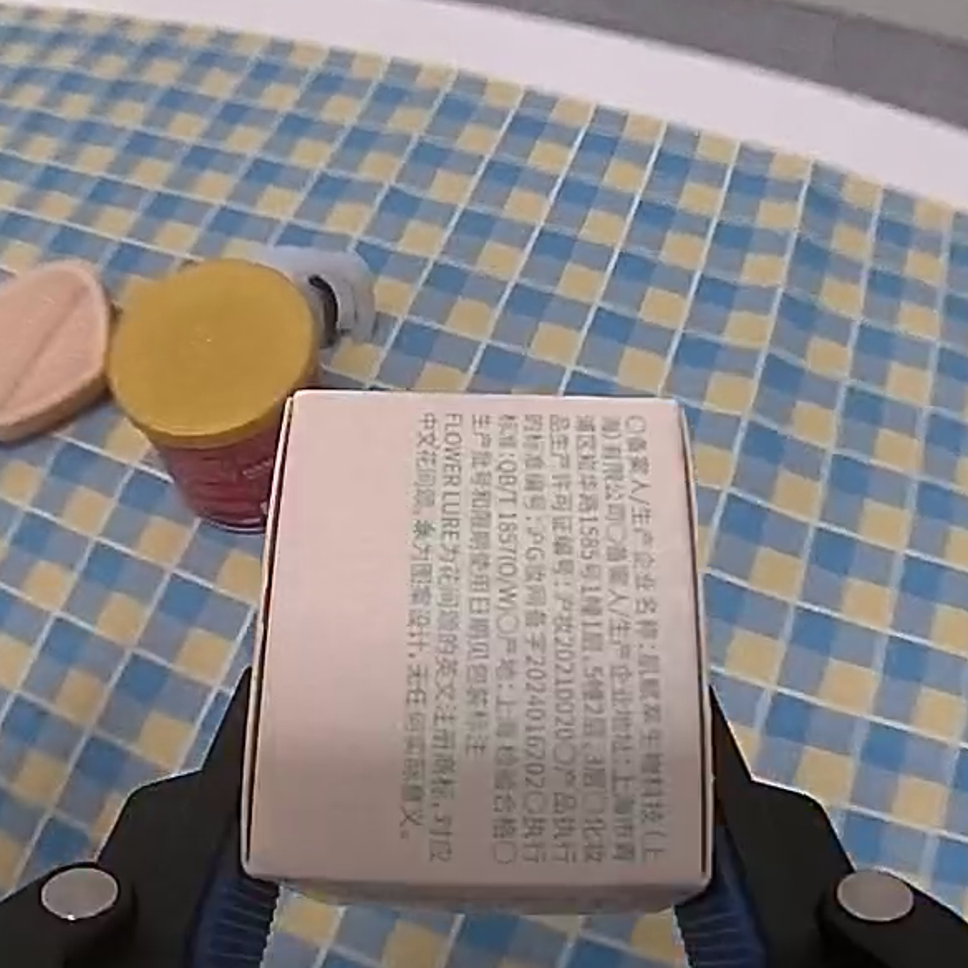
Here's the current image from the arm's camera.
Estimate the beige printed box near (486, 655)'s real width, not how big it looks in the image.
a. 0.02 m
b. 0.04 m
b
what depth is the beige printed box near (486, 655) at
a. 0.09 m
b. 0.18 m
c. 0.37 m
a
